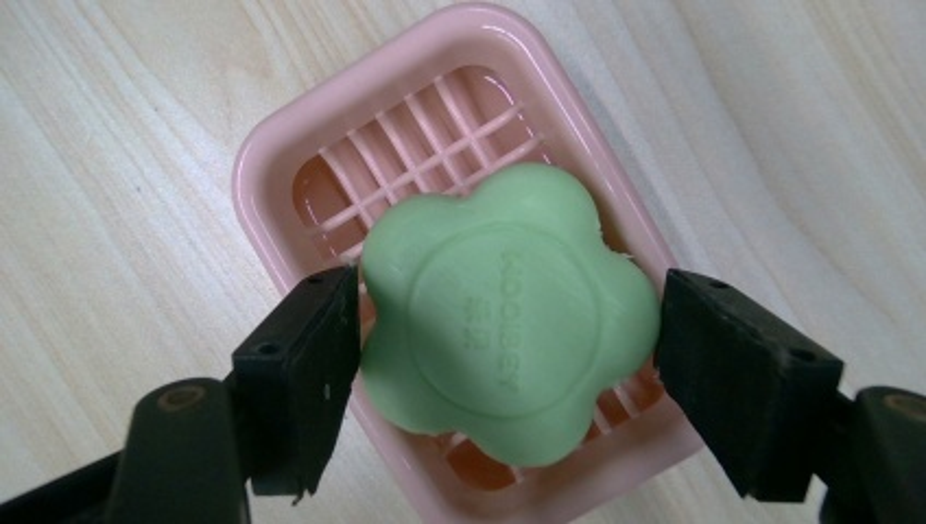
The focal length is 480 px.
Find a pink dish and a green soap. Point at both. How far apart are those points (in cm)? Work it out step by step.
Pink dish: pixel (455, 105), depth ≈ 12.7 cm
Green soap: pixel (516, 326), depth ≈ 9.4 cm
Gap in the image plane ≈ 5.6 cm
Depth gap = 12.7 − 9.4 = 3.3 cm
Distance = √(gap in the image plane² + depth gap²) = √(5.6² + 3.3²) = 6.5 cm
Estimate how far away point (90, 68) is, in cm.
14.6
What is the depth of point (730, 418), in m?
0.07
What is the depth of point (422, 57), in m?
0.11
